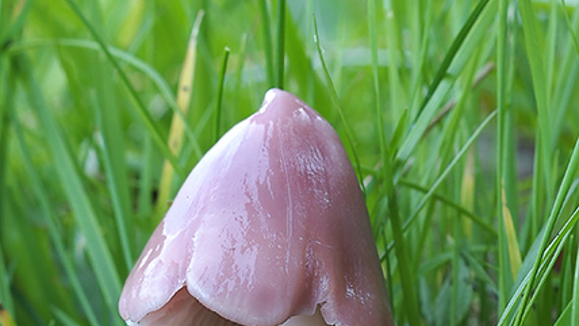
Given the mushroom seen at 282,322 and the yellowing grass blade seen at 180,115, return the one closer to the camera.
1: the yellowing grass blade 2: the mushroom
2

Looking at this photo, is the spot at 480,211 or the spot at 323,276 farther from where the picture was taken?
1: the spot at 480,211 2: the spot at 323,276
1

Compute the depth of the spot at 204,207 in camera coordinates.
1: 0.113 metres 2: 0.191 metres
2

please estimate depth for the spot at 194,226
1: 0.836 metres 2: 1.753 metres 3: 0.190 metres 4: 0.399 metres
3

Can you estimate how far the mushroom seen at 282,322 is from the yellowing grass blade seen at 180,115?
1: 0.065 metres 2: 0.037 metres
1

Can you measure the spot at 204,207 to the spot at 194,226?
0.003 metres

